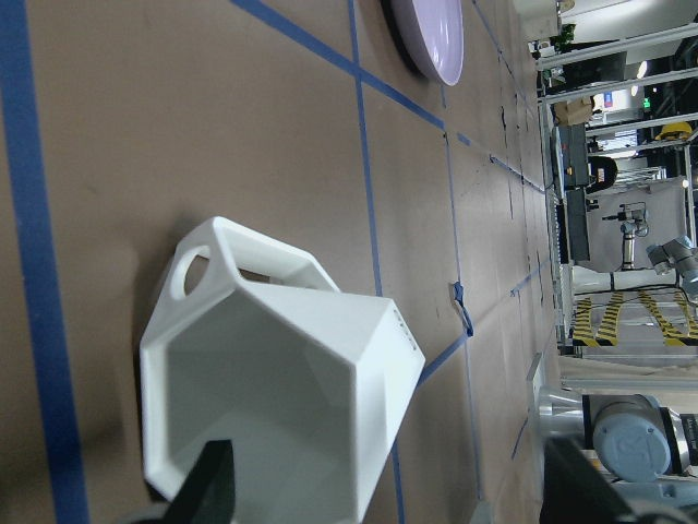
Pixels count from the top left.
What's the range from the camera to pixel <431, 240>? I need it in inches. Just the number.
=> 19.1
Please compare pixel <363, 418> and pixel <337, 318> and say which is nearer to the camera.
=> pixel <363, 418>
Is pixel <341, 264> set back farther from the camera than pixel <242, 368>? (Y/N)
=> Y
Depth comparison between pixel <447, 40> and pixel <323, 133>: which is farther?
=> pixel <447, 40>
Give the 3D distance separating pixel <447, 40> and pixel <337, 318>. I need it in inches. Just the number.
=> 18.4
